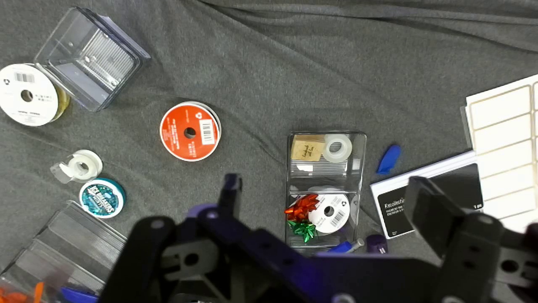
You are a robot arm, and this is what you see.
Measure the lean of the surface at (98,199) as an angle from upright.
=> about 87 deg
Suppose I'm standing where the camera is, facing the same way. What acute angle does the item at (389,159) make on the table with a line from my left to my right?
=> about 72 deg
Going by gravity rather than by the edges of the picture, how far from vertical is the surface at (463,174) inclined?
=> about 88 deg
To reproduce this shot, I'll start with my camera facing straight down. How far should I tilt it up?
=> about 19 deg
